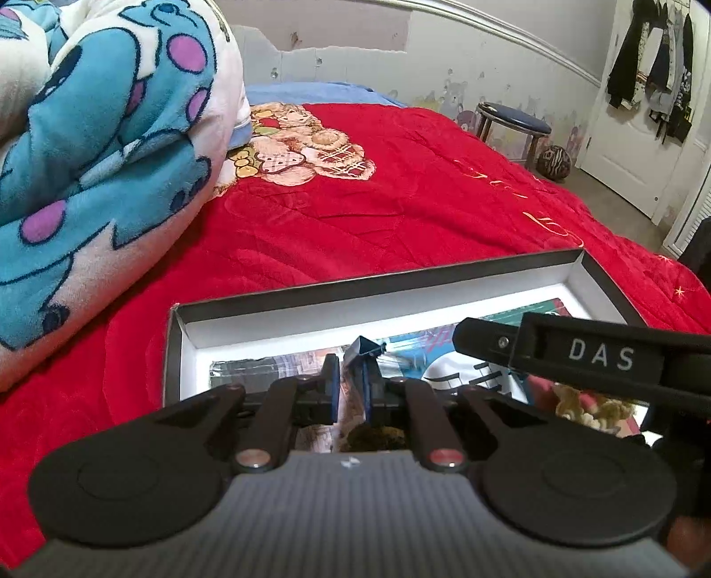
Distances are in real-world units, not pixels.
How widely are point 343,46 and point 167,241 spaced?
994 mm

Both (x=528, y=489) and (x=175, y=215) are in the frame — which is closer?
(x=528, y=489)

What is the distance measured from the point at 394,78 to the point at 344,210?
1025 millimetres

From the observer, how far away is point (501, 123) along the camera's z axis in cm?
97.0

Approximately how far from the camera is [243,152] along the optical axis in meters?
0.38

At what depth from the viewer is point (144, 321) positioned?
0.19m

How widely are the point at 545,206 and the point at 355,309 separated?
1.101 feet

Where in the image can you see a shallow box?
(400, 285)

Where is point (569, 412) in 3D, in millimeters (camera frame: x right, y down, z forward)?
(130, 77, 155)

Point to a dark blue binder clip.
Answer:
[361,351]

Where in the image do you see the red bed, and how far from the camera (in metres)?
(400, 200), 0.318 metres

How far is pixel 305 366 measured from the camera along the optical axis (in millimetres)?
178

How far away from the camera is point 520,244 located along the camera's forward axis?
0.951ft

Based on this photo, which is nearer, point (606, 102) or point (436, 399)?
point (436, 399)

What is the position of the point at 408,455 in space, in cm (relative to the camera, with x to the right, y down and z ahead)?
(1.2, 3.5, 6.1)

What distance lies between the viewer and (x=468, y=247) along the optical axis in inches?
11.35

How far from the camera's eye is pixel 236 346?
17.8cm

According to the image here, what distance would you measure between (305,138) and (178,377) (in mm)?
364

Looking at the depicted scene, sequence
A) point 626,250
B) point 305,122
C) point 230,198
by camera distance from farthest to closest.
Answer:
point 305,122
point 626,250
point 230,198

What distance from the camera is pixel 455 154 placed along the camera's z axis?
0.44m
